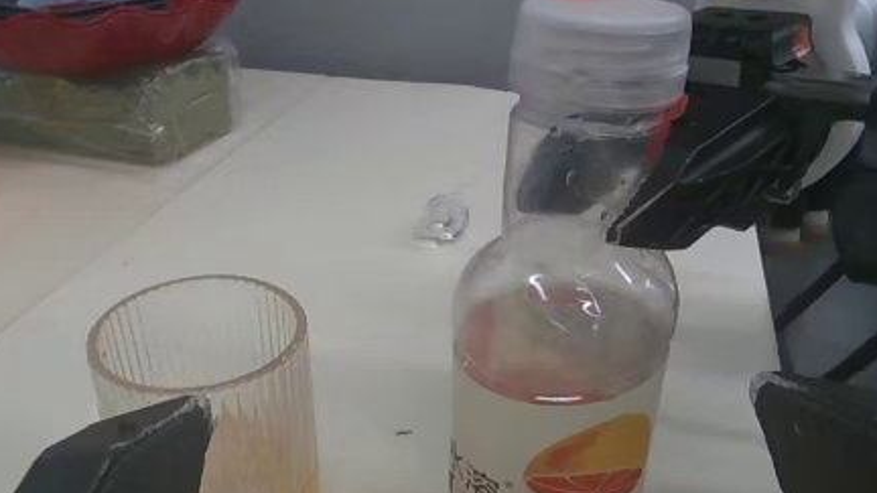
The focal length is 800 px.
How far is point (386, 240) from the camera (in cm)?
52.0
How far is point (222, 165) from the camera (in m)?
0.64
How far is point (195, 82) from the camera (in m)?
0.62
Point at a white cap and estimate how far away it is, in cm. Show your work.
Pixel: (593, 49)
Endpoints: (516, 35), (687, 61)
Apparent span = sqrt((687 - 516)**2 + (61 - 35)**2) = 173 px
Real span ~ 3.9 cm
Depth = focal length * real span / apparent span = 800 * 3.9 / 173 = 18.0 cm
